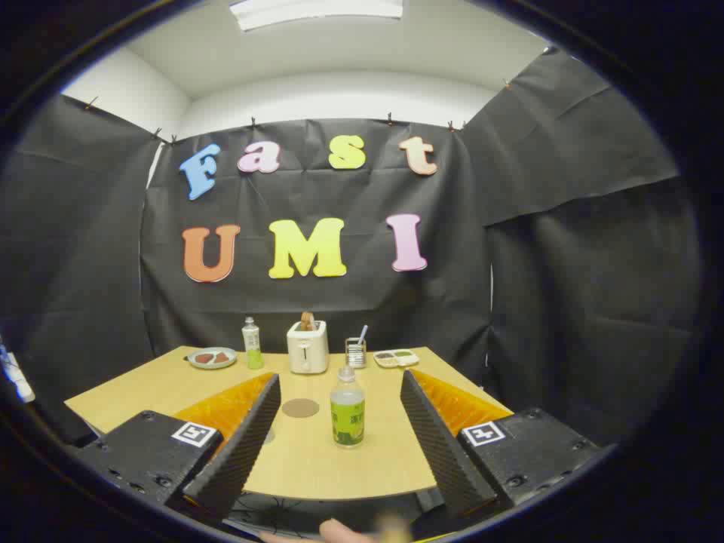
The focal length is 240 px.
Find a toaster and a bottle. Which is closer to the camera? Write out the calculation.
Toaster: pixel (307, 346), depth ≈ 76.0 cm
Bottle: pixel (348, 408), depth ≈ 35.0 cm
Compare the depths: 35.0 < 76.0
Closer to the camera: bottle
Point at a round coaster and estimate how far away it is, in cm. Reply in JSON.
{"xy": [300, 408], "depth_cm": 52.6}
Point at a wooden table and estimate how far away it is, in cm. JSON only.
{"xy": [156, 388], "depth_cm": 48.5}
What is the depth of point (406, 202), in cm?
110.7
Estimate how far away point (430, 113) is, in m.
1.142
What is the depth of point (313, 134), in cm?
109.3
